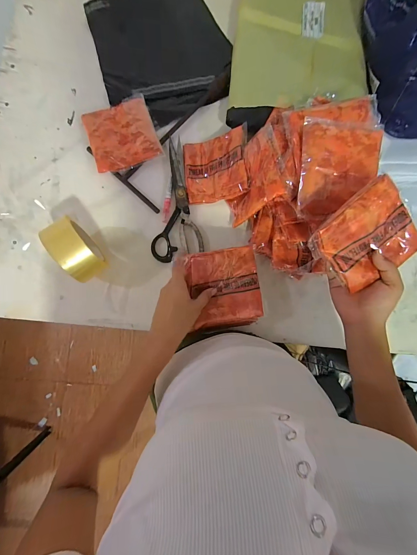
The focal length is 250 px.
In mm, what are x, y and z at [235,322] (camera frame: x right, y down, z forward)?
(44, 73, 410)

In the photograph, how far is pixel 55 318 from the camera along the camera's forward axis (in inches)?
17.35

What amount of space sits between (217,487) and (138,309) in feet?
1.121

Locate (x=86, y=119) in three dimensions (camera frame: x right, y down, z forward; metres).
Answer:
(-0.232, -0.301, 0.477)

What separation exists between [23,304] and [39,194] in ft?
0.666

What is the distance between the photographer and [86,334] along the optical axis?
4.046 ft

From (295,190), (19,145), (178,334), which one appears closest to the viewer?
(178,334)

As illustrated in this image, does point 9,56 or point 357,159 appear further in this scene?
point 9,56

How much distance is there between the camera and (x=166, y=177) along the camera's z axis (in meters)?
0.484

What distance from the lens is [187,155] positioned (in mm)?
490

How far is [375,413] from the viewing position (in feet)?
1.072

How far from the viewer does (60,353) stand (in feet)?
4.017

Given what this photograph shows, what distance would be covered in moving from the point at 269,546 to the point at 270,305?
376 mm

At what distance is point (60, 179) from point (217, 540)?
0.551 m

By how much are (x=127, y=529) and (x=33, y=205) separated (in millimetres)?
507

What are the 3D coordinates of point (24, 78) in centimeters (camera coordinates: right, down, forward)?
(-35.6, -38.5, 48.4)

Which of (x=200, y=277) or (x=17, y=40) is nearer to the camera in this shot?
(x=200, y=277)

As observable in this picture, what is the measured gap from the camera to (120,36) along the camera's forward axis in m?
0.501

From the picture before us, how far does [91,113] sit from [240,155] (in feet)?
0.989

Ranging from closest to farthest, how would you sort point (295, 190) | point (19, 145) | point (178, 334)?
point (178, 334) < point (295, 190) < point (19, 145)

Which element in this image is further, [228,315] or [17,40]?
[17,40]

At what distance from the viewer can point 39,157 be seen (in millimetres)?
473

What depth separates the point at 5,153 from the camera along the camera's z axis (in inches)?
18.35
